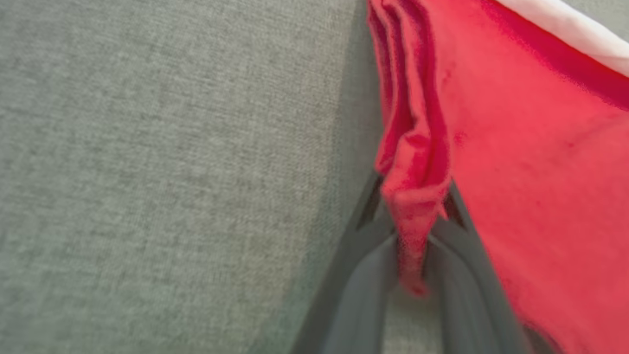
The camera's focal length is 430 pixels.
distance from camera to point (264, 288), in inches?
about 4.2 in

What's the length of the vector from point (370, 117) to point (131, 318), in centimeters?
about 8.8 cm

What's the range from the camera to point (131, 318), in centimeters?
about 9.8 cm

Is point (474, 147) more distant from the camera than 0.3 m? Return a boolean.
false

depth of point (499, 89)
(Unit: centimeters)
about 15.6 cm

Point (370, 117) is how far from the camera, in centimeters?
about 14.3 cm

